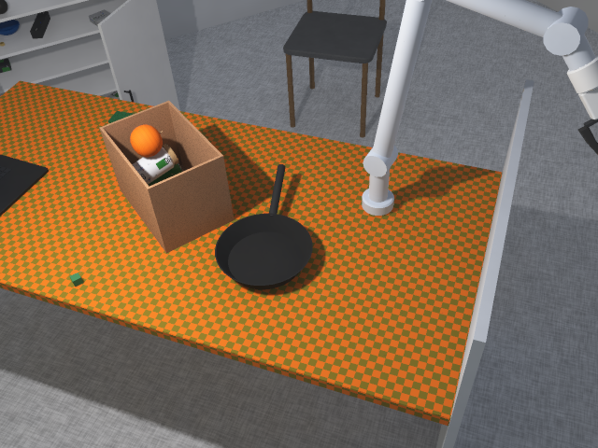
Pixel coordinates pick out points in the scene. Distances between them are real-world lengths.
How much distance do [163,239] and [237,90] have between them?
2167 mm

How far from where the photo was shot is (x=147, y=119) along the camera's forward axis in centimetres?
163.6

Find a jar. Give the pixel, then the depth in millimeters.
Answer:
(156,164), 1603 millimeters

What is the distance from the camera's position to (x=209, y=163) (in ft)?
4.787

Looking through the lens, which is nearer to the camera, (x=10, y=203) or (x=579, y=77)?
(x=579, y=77)

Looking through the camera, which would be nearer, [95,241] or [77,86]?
[95,241]

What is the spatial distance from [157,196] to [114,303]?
10.88 inches

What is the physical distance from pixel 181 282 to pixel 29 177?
0.639 metres

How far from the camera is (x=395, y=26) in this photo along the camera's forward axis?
13.036 feet

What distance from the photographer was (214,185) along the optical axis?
59.41 inches

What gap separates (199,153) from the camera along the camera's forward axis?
5.259 feet

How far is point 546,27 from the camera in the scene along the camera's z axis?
3.697 ft

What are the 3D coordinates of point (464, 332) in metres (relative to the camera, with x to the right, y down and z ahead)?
(0.366, 0.241, 1.343)

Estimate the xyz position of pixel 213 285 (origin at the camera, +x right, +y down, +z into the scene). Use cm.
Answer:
(-20.7, 14.8, 147.0)

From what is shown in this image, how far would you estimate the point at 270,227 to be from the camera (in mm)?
1580

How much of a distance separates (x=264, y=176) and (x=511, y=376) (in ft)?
3.797

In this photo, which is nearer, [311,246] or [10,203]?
[311,246]

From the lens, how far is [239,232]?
1563 millimetres
